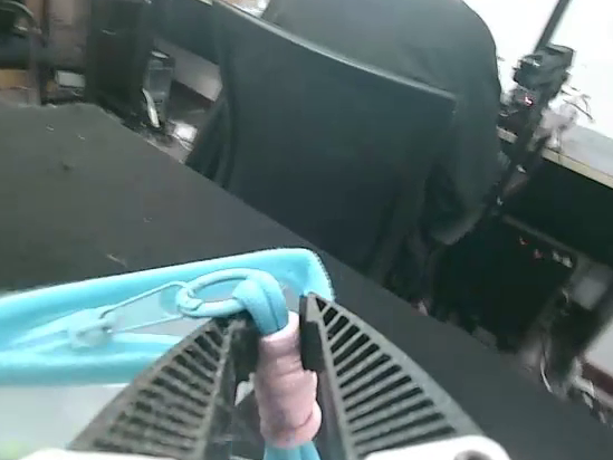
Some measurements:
Q: How far does the camera sit from the dark chair @ (333, 160), in centimetres?
A: 81.7 centimetres
Q: How far does the camera sit from the point at (144, 166), in centimetres?
A: 61.5 centimetres
Q: How far does the camera sit from the point at (199, 87), in centimetres?
A: 256.7 centimetres
Q: How far does the camera sit from the point at (532, 189), in centimetres?
A: 163.0 centimetres
Q: How far does the camera sit from the point at (44, 61), in centimetres?
A: 178.1 centimetres
Q: How far does the camera sit from the point at (2, 160), in centimetres?
A: 54.6 centimetres
Q: How far off is the point at (432, 458) from whoever took this picture, in centimetres?
A: 7.7 centimetres
Q: How far away does the point at (406, 249) sit from the point where this was shot, in centimetres?
A: 97.9 centimetres
